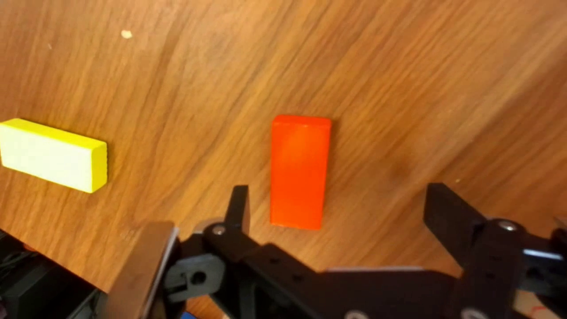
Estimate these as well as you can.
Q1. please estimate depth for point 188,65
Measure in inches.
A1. 6.7 inches

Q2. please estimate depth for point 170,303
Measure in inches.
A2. 4.1 inches

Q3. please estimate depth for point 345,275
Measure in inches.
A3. 3.6 inches

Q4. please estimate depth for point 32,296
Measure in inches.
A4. 39.2 inches

